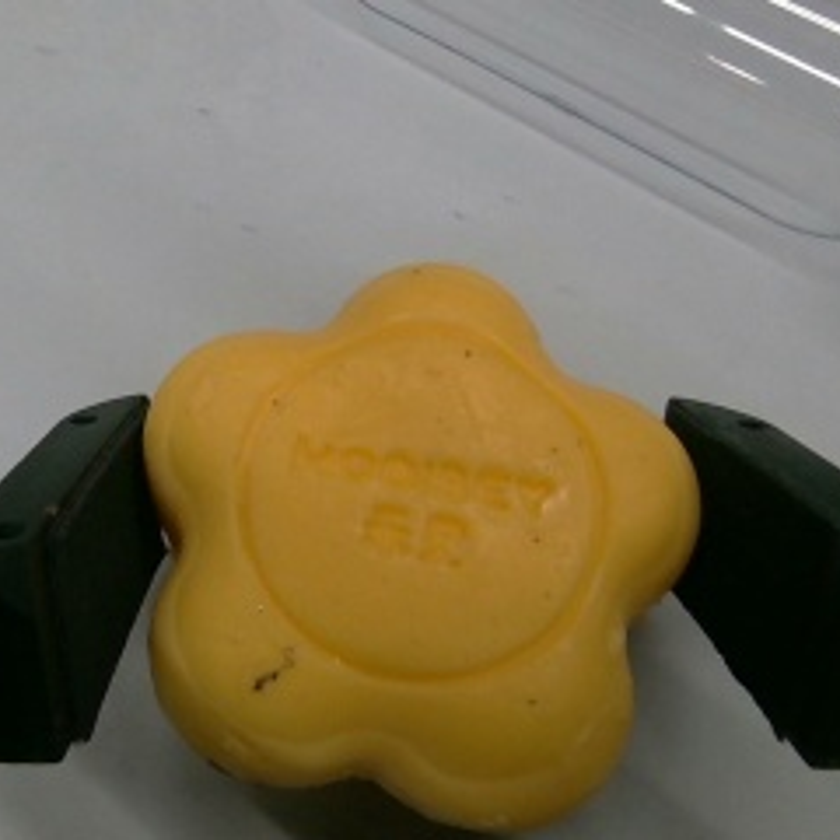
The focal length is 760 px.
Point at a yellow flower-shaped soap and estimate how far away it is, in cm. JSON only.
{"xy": [428, 505], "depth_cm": 6.7}
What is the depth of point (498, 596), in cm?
6.4
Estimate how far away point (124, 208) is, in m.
0.135
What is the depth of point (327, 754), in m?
0.063
